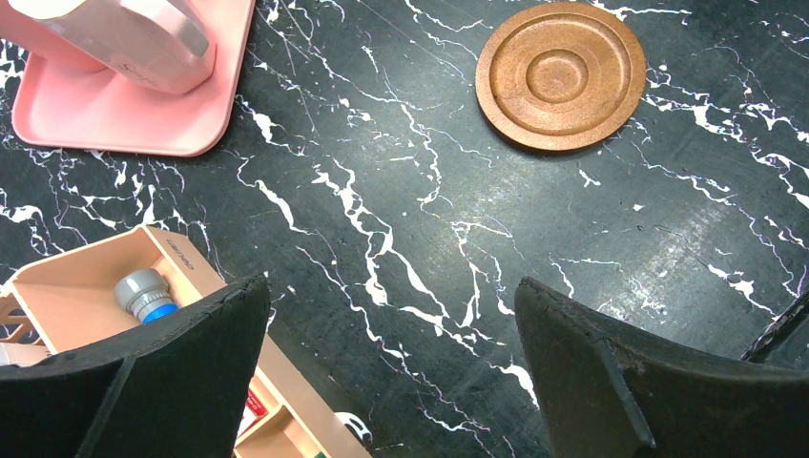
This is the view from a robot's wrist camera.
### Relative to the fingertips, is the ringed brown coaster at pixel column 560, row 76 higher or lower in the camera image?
higher

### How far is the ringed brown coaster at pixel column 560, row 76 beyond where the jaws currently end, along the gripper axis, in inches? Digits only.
7.0

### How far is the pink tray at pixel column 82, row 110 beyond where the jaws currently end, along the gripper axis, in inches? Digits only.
9.4

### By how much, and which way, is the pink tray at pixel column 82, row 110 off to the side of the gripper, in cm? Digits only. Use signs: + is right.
-28.2

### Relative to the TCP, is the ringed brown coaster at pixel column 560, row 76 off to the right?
yes

